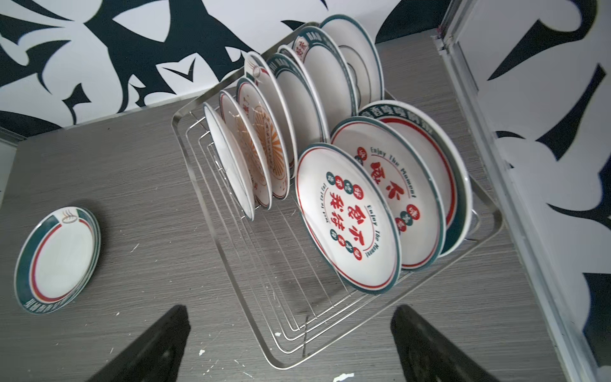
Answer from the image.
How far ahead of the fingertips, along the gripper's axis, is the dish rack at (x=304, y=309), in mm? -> Close to 171 millimeters.
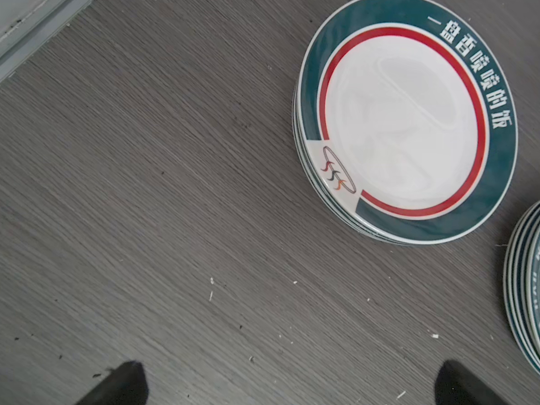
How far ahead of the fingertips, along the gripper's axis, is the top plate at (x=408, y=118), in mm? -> Close to 214 millimeters.
